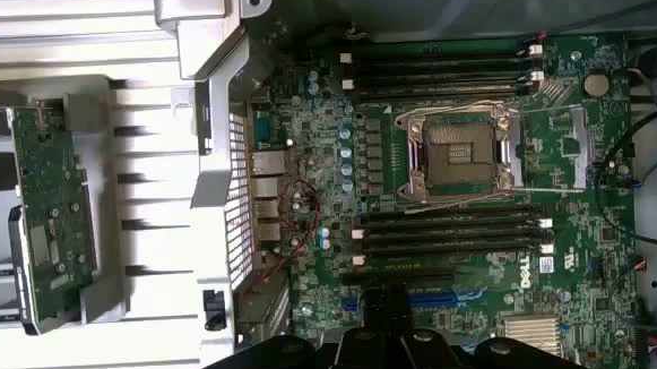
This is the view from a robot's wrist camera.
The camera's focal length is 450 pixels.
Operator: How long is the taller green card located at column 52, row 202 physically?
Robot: 15.5 cm
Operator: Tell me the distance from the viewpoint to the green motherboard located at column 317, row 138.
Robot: 35.8 cm
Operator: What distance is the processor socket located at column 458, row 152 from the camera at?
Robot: 35.7 cm
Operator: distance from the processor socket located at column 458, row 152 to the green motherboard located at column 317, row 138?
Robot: 11.4 cm
